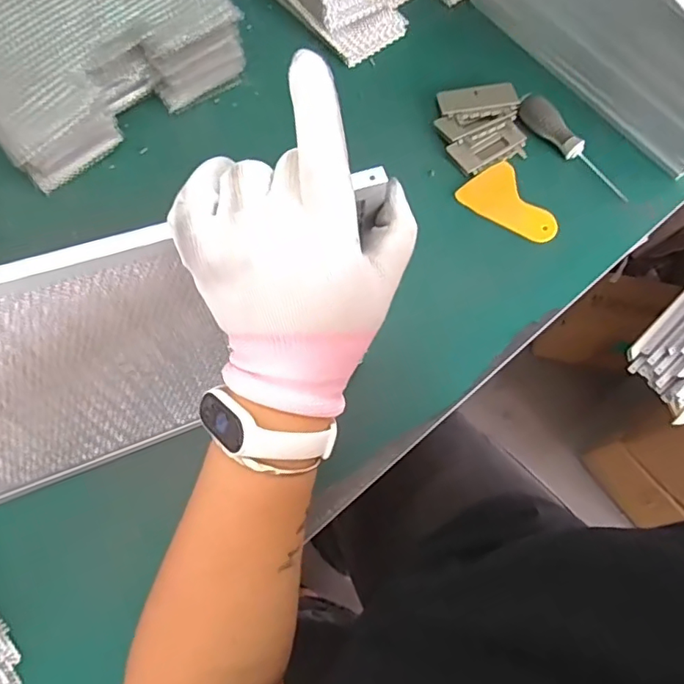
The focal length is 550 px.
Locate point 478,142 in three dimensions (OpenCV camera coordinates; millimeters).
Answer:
(148, -217, 592)

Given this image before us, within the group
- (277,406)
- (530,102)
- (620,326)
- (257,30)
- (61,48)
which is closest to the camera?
(277,406)

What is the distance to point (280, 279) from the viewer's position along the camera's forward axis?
10.00 inches

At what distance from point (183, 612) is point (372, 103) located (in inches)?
21.58

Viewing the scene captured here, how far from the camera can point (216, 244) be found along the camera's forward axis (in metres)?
0.248

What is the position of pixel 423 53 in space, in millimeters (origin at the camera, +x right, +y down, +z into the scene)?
(99, -351, 664)

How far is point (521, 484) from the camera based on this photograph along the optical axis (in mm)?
635

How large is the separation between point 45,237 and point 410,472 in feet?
1.527

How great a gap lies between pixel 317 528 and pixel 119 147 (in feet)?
1.455

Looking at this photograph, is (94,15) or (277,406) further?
(94,15)

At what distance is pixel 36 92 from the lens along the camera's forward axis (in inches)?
20.21

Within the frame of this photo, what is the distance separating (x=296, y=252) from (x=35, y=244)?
0.413m

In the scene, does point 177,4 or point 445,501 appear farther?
point 445,501

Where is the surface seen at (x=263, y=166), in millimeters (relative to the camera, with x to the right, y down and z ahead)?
(-37, -82, 254)

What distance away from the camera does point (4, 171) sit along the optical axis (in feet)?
1.848

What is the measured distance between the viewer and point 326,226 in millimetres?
249

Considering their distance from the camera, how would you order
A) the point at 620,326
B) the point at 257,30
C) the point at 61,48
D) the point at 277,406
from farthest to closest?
the point at 620,326, the point at 257,30, the point at 61,48, the point at 277,406

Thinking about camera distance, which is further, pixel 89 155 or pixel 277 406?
pixel 89 155

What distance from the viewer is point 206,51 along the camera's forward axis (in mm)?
576

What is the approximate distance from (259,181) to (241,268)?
0.041 meters

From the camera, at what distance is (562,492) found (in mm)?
1255

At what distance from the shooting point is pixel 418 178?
58.8cm

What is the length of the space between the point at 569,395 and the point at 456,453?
658 mm
